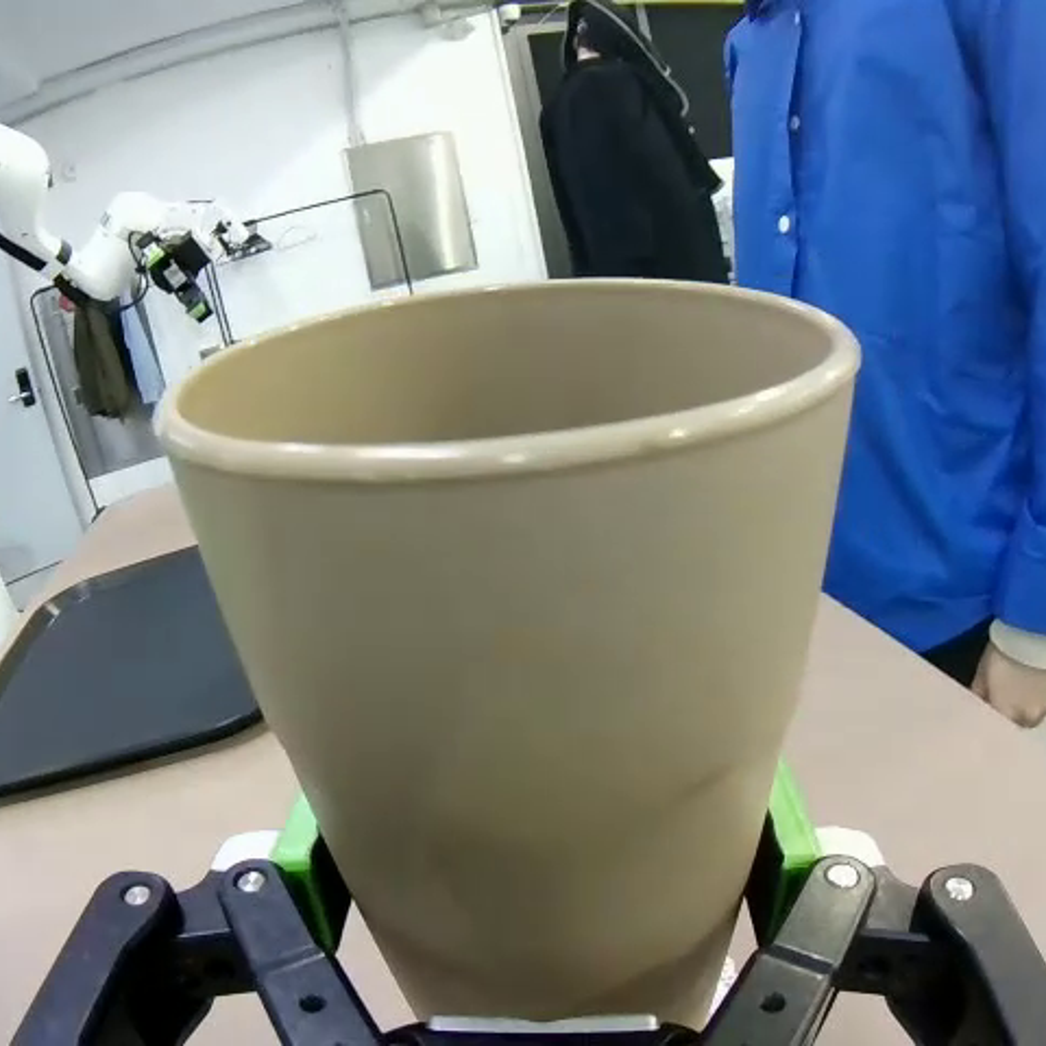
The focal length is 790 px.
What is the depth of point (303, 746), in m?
0.081
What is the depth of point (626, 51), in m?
2.083
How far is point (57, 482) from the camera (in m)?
3.709
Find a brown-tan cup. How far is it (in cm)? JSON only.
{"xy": [513, 528], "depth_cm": 5.7}
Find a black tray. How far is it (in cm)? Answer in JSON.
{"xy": [120, 674], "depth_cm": 49.1}
